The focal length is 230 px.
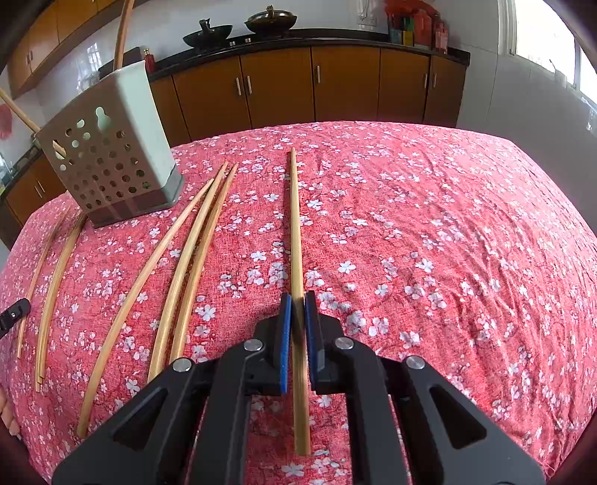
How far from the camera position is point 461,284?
12.4 cm

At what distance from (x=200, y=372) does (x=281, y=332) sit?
3.4 centimetres

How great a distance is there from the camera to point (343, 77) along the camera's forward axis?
3.386ft

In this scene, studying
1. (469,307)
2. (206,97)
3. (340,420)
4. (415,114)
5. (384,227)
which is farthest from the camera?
(415,114)

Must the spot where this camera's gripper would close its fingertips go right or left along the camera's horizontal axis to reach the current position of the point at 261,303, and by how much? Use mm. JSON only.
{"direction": "left", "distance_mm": 23}

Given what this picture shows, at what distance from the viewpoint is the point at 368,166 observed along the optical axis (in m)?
0.219

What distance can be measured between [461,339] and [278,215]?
0.514 ft

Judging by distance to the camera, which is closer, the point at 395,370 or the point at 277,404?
the point at 395,370

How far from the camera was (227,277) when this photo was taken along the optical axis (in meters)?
0.144

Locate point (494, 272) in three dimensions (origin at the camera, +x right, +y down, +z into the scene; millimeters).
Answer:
(149, 23, 127)

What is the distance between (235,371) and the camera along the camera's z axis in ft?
0.203

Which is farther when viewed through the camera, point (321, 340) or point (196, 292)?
point (196, 292)

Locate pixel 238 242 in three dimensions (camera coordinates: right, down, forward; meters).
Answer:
(-0.043, 0.000, 0.162)

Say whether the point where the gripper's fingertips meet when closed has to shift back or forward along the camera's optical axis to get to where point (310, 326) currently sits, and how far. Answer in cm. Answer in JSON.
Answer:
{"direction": "back", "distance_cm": 4.3}

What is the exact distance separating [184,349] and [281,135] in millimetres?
262

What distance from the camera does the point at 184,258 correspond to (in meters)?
0.149

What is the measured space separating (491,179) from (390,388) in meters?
0.293

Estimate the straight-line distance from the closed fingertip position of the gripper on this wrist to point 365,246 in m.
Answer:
0.061

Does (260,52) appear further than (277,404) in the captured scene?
Yes

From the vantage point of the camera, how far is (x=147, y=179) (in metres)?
0.171

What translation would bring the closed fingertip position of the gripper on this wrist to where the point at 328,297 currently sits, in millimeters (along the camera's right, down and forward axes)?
(16, -5, 2)

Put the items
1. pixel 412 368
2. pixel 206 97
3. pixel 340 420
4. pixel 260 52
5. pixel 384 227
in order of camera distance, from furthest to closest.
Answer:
pixel 206 97 > pixel 260 52 > pixel 384 227 > pixel 340 420 > pixel 412 368

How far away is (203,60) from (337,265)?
4.168ft

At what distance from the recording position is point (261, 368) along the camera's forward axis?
2.66 inches

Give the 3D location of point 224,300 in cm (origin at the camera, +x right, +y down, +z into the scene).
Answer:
(-4.5, 3.6, 13.3)

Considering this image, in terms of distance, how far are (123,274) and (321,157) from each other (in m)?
0.220

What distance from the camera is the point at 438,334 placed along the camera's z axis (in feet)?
0.351
